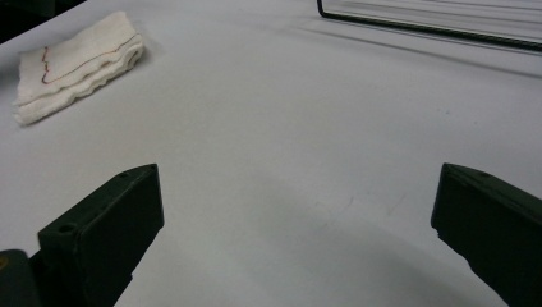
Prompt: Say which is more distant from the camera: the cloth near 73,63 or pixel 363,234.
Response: cloth near 73,63

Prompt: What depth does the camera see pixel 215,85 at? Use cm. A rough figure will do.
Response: 24

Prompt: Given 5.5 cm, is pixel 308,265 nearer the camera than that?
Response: no

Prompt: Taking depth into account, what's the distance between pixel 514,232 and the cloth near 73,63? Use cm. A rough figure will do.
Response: 38

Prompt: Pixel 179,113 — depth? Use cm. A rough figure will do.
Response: 22

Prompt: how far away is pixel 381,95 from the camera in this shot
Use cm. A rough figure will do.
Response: 18

